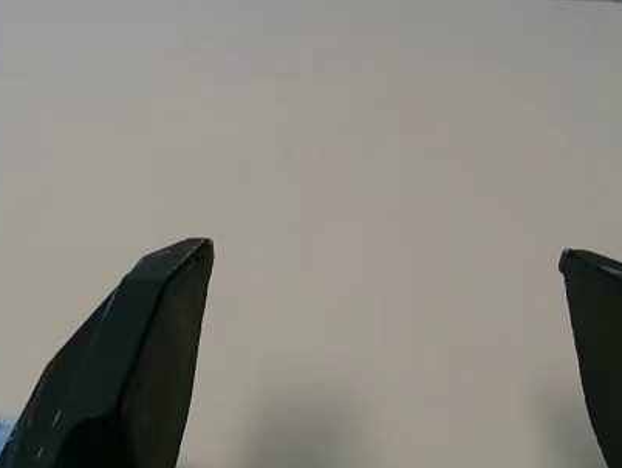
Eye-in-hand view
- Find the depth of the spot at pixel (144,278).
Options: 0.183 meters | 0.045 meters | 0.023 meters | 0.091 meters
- 0.091 meters
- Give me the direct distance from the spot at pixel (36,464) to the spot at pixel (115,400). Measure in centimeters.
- 1.0 centimeters
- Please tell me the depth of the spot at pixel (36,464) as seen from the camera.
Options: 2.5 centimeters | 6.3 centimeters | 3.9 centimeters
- 6.3 centimeters
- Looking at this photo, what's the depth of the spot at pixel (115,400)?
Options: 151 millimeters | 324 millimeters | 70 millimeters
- 70 millimeters
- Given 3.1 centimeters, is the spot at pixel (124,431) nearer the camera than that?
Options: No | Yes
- No
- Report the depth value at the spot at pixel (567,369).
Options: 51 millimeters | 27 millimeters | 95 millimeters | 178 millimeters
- 178 millimeters
